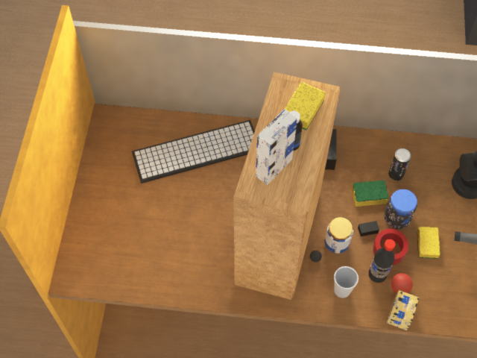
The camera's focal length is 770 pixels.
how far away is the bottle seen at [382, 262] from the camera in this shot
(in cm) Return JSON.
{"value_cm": 234}
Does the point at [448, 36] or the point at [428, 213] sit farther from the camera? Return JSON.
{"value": "point at [448, 36]"}
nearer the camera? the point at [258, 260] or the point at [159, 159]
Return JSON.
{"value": "point at [258, 260]"}
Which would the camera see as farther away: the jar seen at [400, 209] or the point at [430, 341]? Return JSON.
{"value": "point at [430, 341]"}
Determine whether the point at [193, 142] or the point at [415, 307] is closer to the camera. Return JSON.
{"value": "point at [415, 307]"}
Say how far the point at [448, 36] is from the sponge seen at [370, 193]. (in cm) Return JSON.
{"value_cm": 181}
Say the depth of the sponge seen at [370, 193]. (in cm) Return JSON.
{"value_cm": 258}
